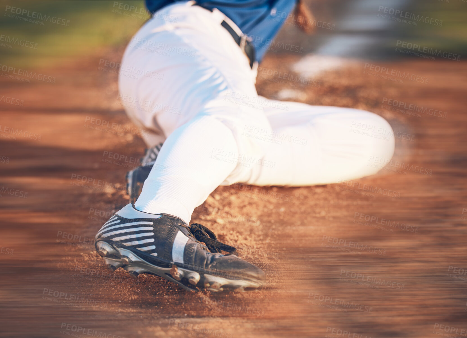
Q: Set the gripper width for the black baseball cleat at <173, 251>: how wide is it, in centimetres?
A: Roughly 10.2 cm
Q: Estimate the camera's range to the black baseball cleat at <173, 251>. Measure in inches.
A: Roughly 34.9 in
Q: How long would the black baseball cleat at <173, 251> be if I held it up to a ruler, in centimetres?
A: Roughly 29.0 cm
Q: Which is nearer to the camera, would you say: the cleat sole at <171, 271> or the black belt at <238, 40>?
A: The cleat sole
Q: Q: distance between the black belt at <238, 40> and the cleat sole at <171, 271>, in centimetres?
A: Roughly 64.1 cm
